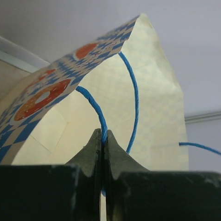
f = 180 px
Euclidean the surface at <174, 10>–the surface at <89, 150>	29.6 centimetres.
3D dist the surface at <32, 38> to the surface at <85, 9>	12.7 centimetres.
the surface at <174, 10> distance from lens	29.7 centimetres.
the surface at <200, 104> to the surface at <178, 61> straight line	42.1 centimetres.
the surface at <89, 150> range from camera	9.7 centimetres.
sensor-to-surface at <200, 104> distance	79.4 centimetres.
